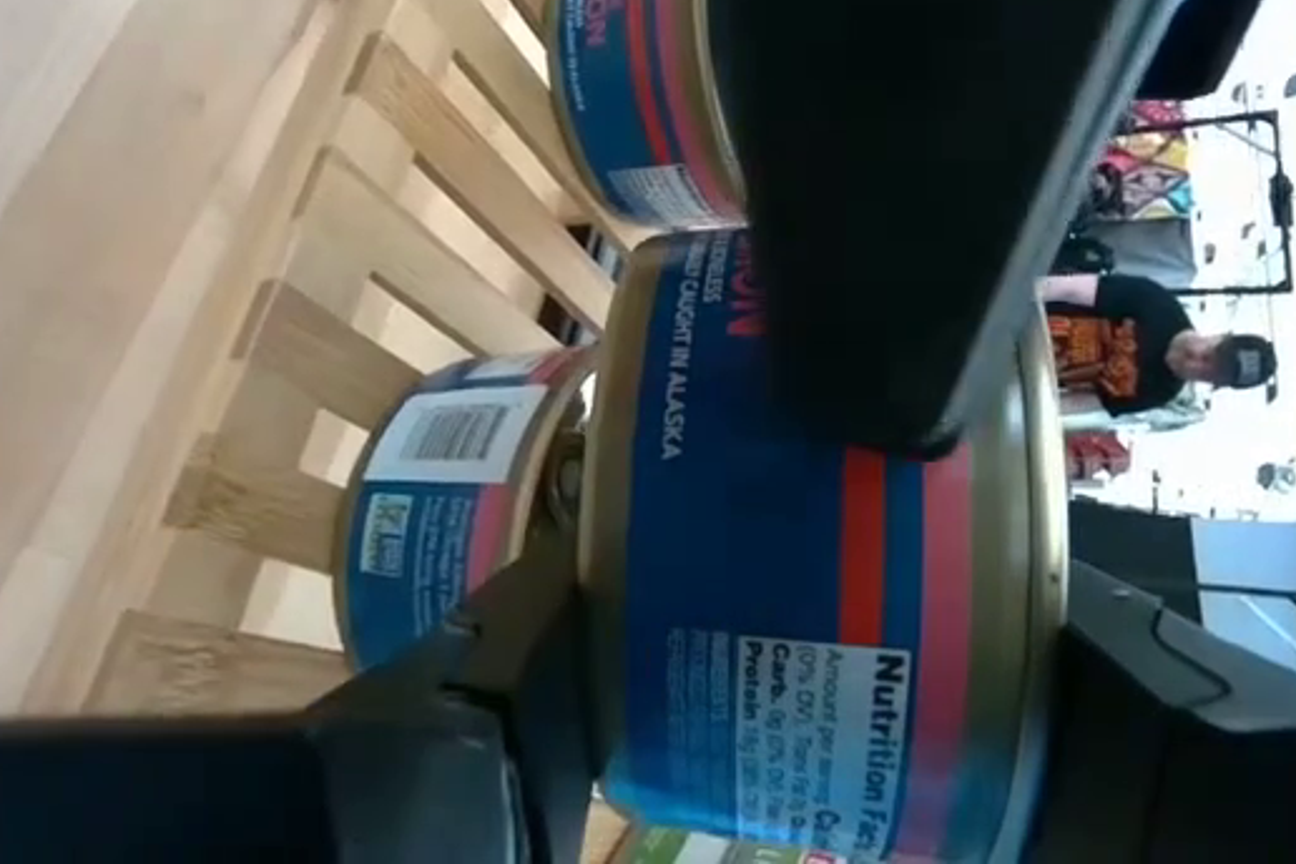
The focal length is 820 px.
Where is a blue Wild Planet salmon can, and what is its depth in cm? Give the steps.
Position in the image: (822, 578)
Opposite edges: (582, 515), (1062, 584)
Apparent size = sqrt((1062 - 582)^2 + (584 - 515)^2) = 485 px
Actual size ≈ 4.5 cm
Distance from the camera = focal length * actual size / apparent size = 820 * 4.5 / 485 = 7.6 cm
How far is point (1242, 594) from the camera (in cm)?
349.3
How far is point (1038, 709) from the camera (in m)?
0.073
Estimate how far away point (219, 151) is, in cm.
30.0
